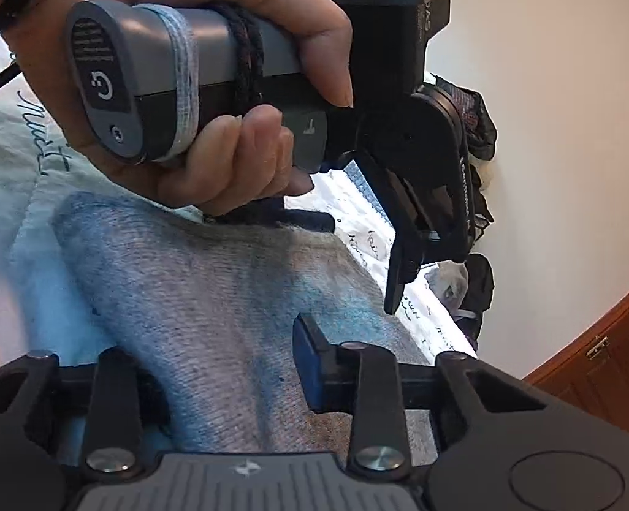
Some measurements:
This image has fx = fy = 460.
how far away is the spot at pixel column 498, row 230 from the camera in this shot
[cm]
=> 231.5 centimetres
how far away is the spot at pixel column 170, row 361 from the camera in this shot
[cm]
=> 9.0 centimetres
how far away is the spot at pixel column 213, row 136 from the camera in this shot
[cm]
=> 12.0 centimetres
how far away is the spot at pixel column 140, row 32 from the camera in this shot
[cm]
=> 8.7 centimetres
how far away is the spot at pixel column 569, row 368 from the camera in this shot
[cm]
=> 215.4 centimetres
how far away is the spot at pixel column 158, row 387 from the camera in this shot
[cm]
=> 8.7 centimetres
